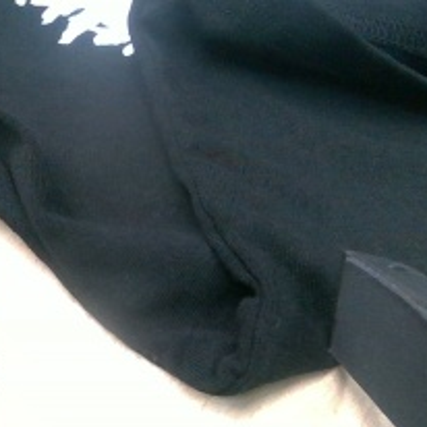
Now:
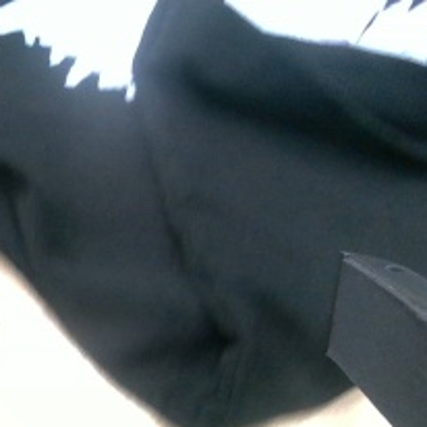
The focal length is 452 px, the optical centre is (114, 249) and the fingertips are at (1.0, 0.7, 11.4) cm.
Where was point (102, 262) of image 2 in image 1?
[105, 216]
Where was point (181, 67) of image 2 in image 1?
[181, 15]
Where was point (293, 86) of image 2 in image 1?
[302, 25]
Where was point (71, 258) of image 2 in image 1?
[72, 213]
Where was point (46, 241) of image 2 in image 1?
[44, 198]
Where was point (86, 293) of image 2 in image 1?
[89, 246]
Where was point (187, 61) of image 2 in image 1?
[188, 8]
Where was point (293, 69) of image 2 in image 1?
[302, 6]
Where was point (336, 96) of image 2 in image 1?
[350, 33]
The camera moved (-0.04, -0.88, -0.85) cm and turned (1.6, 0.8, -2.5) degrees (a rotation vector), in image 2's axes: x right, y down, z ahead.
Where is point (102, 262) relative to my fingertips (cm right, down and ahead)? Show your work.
In image 1: (105, 216)
Lens distortion: small
With the camera's turn undone = (105, 216) rotated by (-1.6, -0.8, 2.5) degrees = (100, 228)
Parallax in y = 228 - 262 = -34 px
Pixels from centre = 228 - 249 = -21 px
Depth = (focal length · move down - pixels from centre · move ahead) / parallax = (452 · (-0.88) - (-21) · (-0.85)) / (-34) = (-397.76 - 17.85) / (-34) = -415.61 / (-34) = 12.2 cm
Right of the camera = (x - centre x) · depth / focal length = (102 - 114) · 12.2 / 452 = -0.3 cm
Down from the camera = (y - centre y) · depth / focal length = (262 - 249) · 12.2 / 452 = 0.4 cm
Offset = (right, down, depth) - fingertips = (-0.3, 0.4, 12.2) - (1.0, 0.7, 11.4) = (-1.3, -0.3, 0.8) cm
Would the fingertips close on that exact spot? maybe
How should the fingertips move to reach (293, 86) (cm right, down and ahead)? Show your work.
In image 1: (302, 25)
Lens distortion: small
With the camera's turn undone = (302, 25) rotated by (-1.6, -0.8, 2.5) degrees = (301, 50)
Parallax in y = 50 - 86 = -36 px
Pixels from centre = 50 - 249 = -199 px
Depth = (focal length · move down - pixels from centre · move ahead) / parallax = (452 · (-0.88) - (-199) · (-0.85)) / (-36) = (-397.76 - 169.15) / (-36) = -566.91 / (-36) = 15.7 cm
Right of the camera = (x - centre x) · depth / focal length = (293 - 114) · 15.7 / 452 = 6.2 cm
Down from the camera = (y - centre y) · depth / focal length = (86 - 249) · 15.7 / 452 = -5.7 cm
Offset = (right, down, depth) - fingertips = (6.2, -5.7, 15.7) - (1.0, 0.7, 11.4) = (5.2, -6.4, 4.3) cm
Would the fingertips close on that exact spot? no
